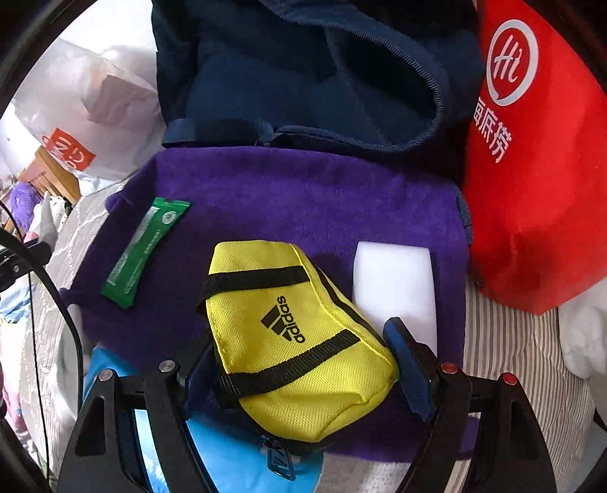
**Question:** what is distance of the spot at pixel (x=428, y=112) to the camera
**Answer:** 5.7 inches

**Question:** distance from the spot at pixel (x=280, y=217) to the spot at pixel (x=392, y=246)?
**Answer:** 3.9 inches

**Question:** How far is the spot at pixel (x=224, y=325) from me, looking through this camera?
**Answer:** 3.5 inches

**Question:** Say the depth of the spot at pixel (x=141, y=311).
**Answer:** 6.3 inches

